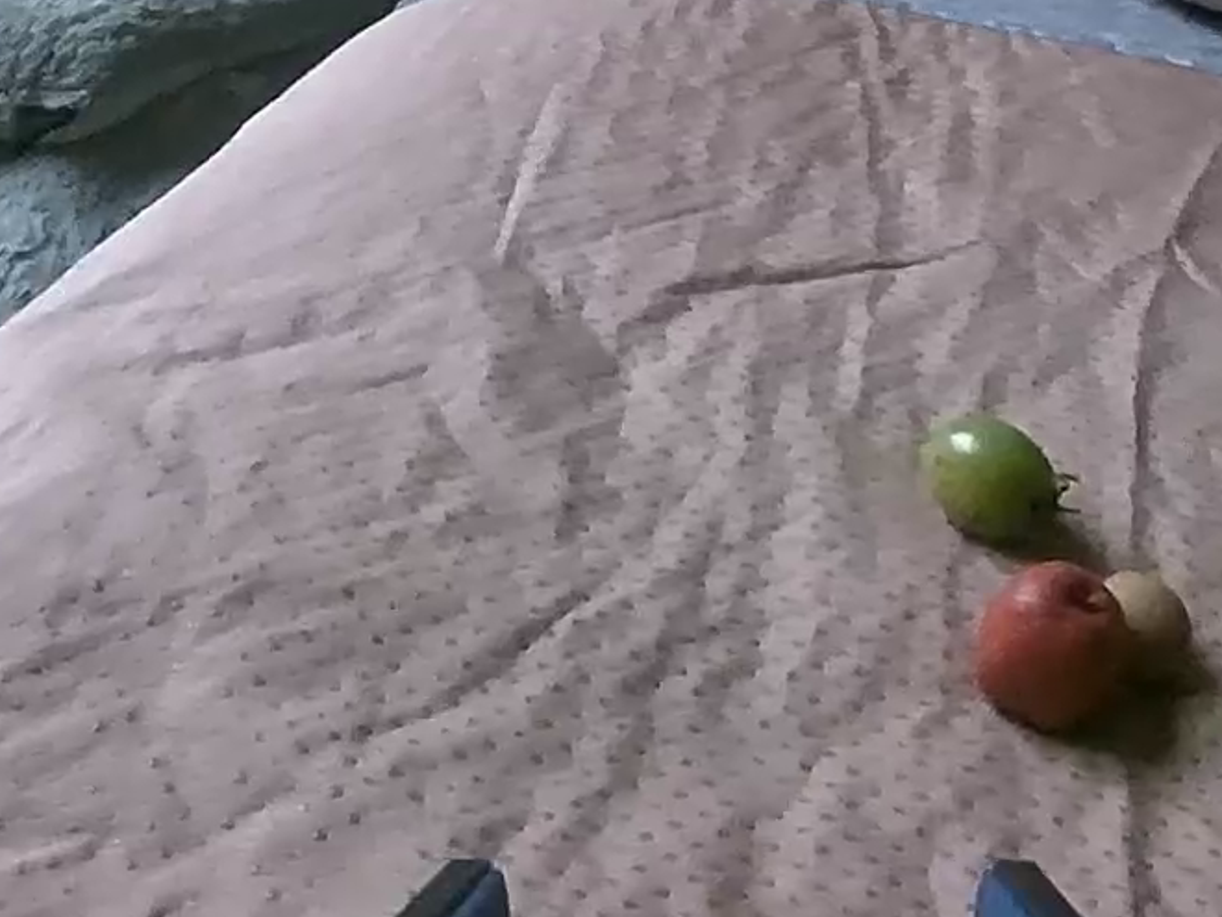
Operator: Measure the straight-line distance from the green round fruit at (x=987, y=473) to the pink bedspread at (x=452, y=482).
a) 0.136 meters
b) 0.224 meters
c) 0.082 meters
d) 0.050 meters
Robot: a) 0.136 meters
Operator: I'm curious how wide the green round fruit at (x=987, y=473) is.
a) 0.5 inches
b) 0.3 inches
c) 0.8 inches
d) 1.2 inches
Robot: d) 1.2 inches
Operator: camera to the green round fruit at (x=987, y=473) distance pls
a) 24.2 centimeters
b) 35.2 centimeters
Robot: b) 35.2 centimeters
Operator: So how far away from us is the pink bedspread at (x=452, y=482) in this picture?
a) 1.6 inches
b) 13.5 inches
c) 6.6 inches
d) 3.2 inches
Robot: b) 13.5 inches
